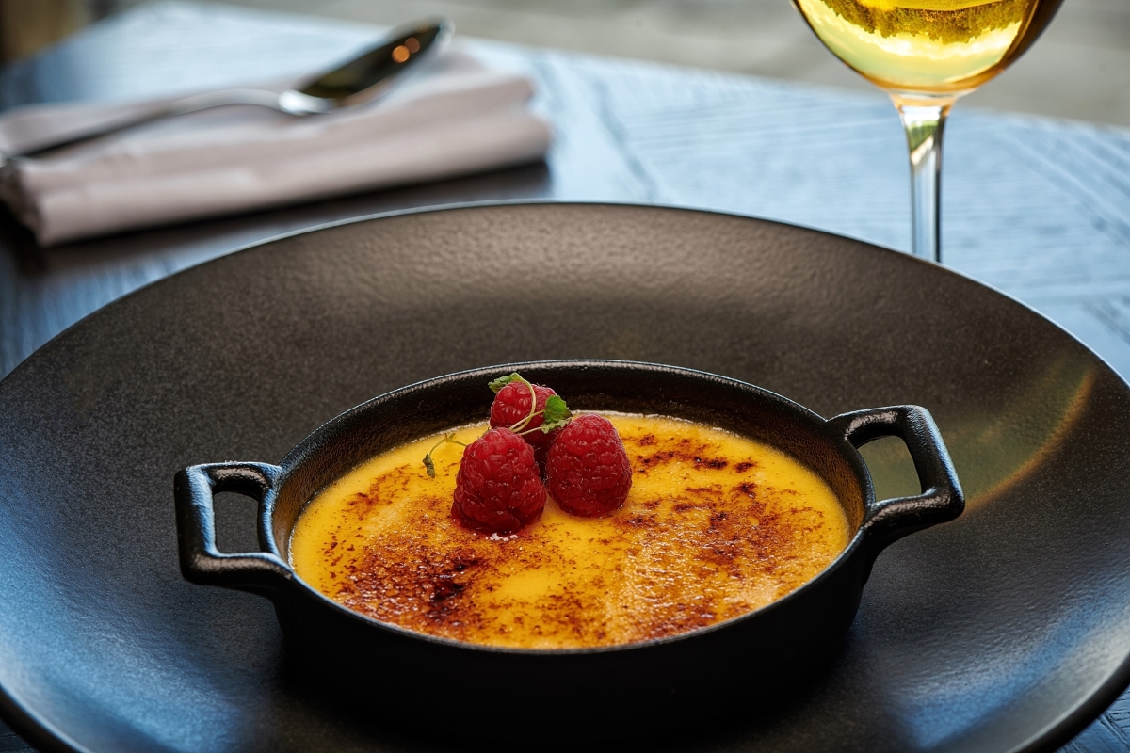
Measure the caramelized sugar crust near x=566, y=562 to the mini cast iron dish near x=570, y=672, straight line.
A. 13 cm
B. 3 cm
C. 7 cm
D. 2 cm

C. 7 cm

For the spoon handle near x=163, y=114 and the glass stem near x=925, y=171, how much farther from the camera is the first?
A. 7 cm
B. 21 cm
C. 15 cm
D. 10 cm

C. 15 cm

Find the depth of the caramelized sugar crust near x=566, y=562.
A. 81 cm
B. 42 cm
C. 22 cm

B. 42 cm

i need the depth for the mini cast iron dish near x=570, y=672
A. 15 cm
B. 23 cm
C. 36 cm

C. 36 cm

